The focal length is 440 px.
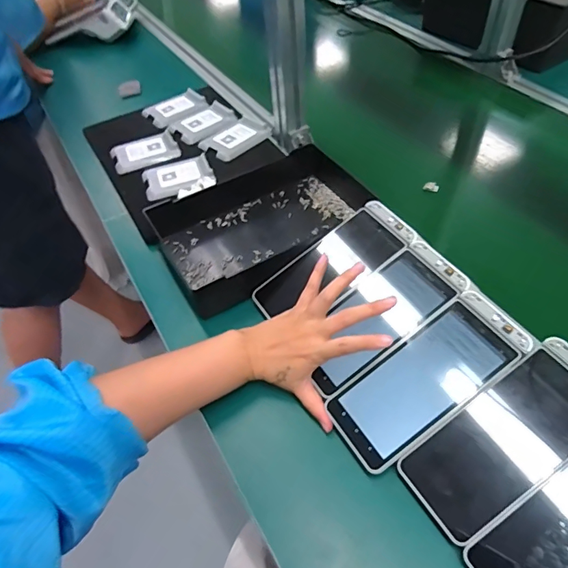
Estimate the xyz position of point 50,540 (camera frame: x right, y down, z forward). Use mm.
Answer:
(-152, 167, 284)

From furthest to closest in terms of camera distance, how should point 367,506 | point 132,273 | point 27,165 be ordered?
1. point 27,165
2. point 132,273
3. point 367,506

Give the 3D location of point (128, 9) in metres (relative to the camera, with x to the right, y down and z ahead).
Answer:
(-0.392, -0.694, 1.167)

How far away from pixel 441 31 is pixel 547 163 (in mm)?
503

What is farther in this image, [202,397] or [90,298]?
[90,298]

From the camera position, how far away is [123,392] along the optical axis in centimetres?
37.3

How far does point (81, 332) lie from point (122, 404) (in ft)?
3.13

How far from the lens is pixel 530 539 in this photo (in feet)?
1.03

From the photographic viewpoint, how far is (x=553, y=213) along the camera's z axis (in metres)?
1.23

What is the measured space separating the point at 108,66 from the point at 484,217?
112.5 centimetres

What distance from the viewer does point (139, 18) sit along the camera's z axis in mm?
1175

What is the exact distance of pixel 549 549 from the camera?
30.5cm

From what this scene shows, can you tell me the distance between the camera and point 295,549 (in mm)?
349

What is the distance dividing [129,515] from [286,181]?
2.647 feet

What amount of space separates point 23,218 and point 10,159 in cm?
11.8

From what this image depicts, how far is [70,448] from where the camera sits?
0.33 meters

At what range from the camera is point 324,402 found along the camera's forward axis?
41.4cm

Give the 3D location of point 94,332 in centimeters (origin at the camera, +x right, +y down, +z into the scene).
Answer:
(-53.2, 14.0, 125.3)

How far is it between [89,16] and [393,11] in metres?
0.75

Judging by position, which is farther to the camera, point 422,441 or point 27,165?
point 27,165

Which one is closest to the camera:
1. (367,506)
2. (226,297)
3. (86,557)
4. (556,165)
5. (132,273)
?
(367,506)

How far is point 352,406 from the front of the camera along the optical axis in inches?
15.96

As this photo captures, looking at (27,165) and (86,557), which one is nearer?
(27,165)
